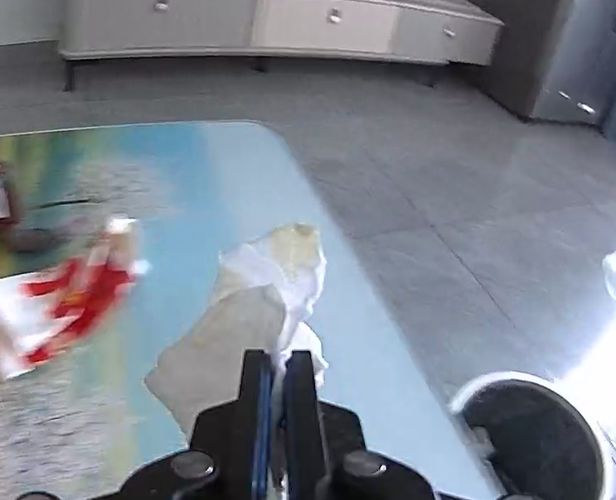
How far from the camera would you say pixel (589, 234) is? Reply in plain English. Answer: It's about 143 cm away.
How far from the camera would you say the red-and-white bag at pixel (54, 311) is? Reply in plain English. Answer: It's about 29 cm away.
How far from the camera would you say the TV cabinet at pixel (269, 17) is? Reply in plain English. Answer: It's about 159 cm away.
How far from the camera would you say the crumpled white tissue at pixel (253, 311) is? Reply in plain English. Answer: It's about 14 cm away.
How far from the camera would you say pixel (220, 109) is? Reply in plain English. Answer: It's about 154 cm away.
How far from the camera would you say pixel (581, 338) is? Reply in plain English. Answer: It's about 106 cm away.
